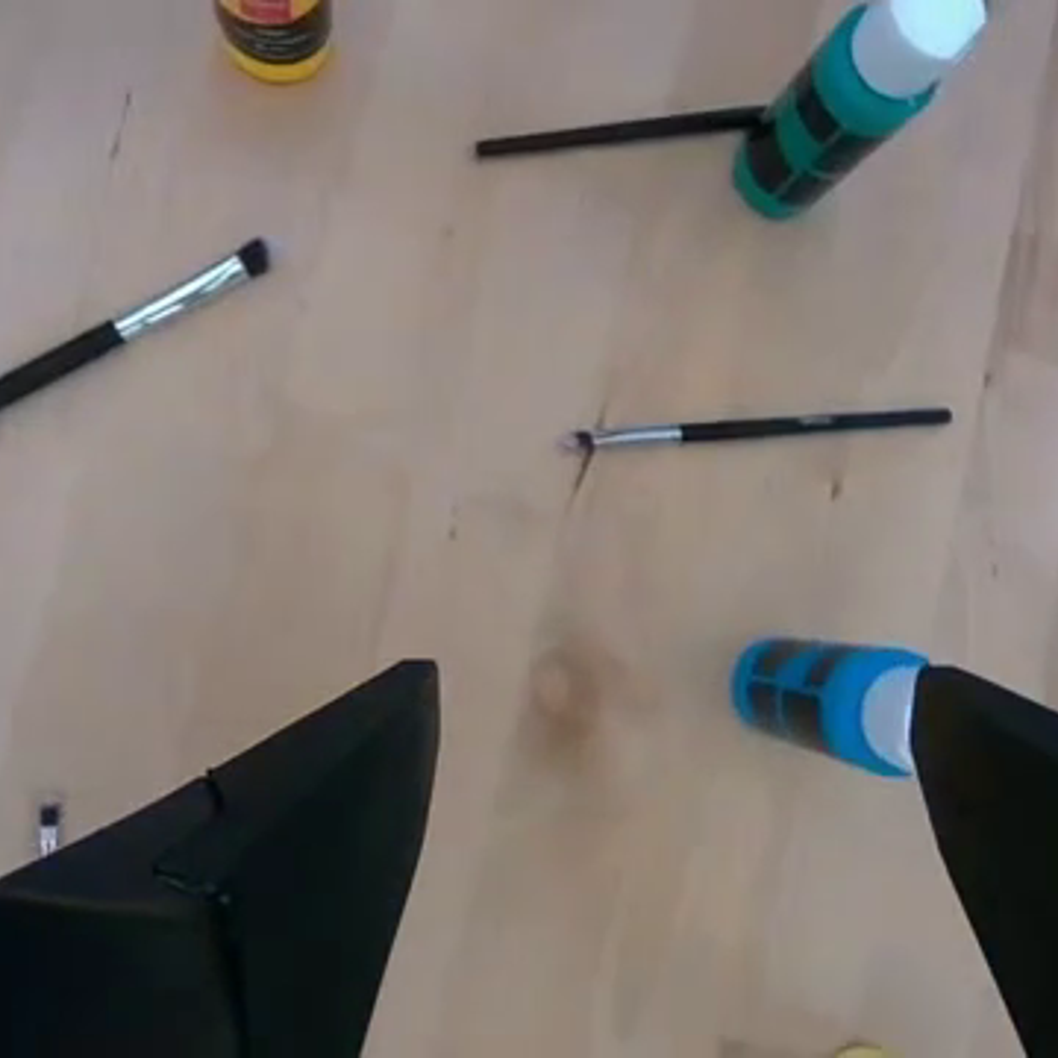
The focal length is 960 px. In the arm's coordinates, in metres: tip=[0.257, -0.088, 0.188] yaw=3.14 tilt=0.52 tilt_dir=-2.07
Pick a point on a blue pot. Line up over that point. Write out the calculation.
Blue pot: pixel (830, 700)
Spot straight below the gripper: (455, 662)
Error right in the image ~ 0.092 m
Error up in the image ~ -0.010 m
Image right, in the arm's axes = (cos(yaw), sin(yaw)) = (cos(3.14), sin(3.14)) = (-1.000, 0.002)
Image up, in the arm's axes = (-sin(yaw), cos(yaw)) = (-0.002, -1.000)
Move = error right * image right + error up * image up = 0.092 * (-1.000, 0.002) + (-0.010) * (-0.002, -1.000) = (-0.092, 0.010) m
New position = tip + move = (0.257, -0.088) + (-0.092, 0.010) = (0.165, -0.078) m
Distance to move = sqrt((-0.092)**2 + 0.010**2) = 0.093 m
Lined up to begin with (within 0.02 m)? 0.093 >= 0.02, so no
